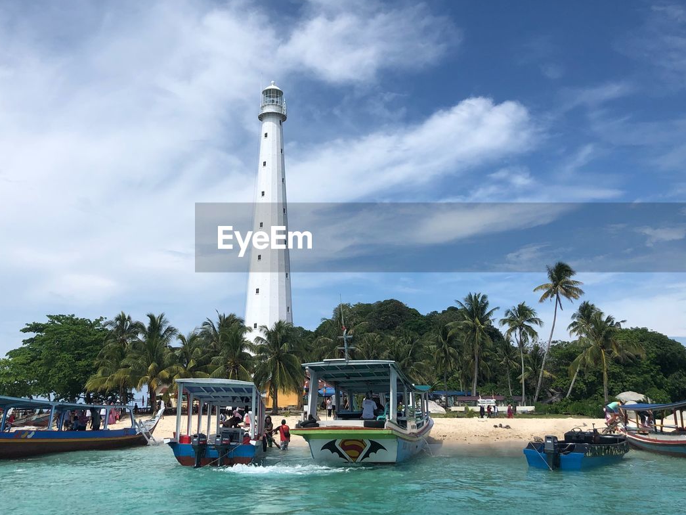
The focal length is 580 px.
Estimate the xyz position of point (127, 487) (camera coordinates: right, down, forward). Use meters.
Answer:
(-6.90, 7.36, 18.46)

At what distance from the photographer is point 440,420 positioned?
1587 inches

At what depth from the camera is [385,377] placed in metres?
25.4

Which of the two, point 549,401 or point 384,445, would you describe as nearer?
point 384,445

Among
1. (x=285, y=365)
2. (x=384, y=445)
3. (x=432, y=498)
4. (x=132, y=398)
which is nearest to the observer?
(x=432, y=498)

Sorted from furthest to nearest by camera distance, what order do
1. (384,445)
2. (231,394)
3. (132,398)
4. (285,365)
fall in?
(132,398) > (285,365) > (231,394) > (384,445)

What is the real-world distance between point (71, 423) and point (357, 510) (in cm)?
2244

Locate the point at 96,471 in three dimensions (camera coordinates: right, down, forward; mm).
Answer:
(-9588, 8308, 22376)

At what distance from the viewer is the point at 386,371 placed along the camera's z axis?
2432cm

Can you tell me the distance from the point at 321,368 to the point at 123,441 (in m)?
14.5

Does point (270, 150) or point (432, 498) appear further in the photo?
point (270, 150)

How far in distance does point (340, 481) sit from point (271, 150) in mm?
40594

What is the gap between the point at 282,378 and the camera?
146ft

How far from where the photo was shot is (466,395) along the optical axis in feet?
200

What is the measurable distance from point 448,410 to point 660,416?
15.3 m

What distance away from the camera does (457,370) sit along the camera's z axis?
63.8 meters

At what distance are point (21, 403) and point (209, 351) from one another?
2201 cm

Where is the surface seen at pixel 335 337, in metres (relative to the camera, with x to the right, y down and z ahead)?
(-0.69, 7.25, 52.80)

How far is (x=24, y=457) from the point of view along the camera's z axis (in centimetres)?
2623

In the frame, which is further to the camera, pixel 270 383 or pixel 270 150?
pixel 270 150

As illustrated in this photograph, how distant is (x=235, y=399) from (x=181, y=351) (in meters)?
22.6

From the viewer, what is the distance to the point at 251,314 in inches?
2114

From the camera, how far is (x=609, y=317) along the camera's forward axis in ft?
171
